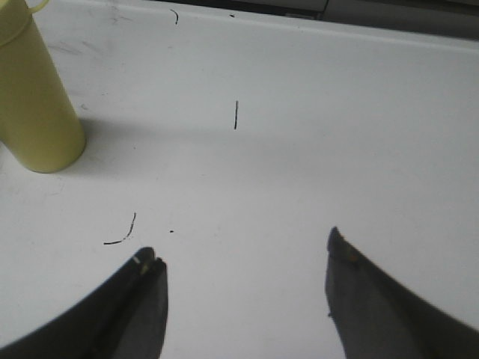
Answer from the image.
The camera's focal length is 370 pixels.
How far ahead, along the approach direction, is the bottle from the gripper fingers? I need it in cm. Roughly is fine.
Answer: Along where the gripper points, the separation between its tips and the bottle is 19 cm.
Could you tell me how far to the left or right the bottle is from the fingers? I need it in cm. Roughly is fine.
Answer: The left/right gap between the gripper fingers and the bottle measures 16 cm to the left.
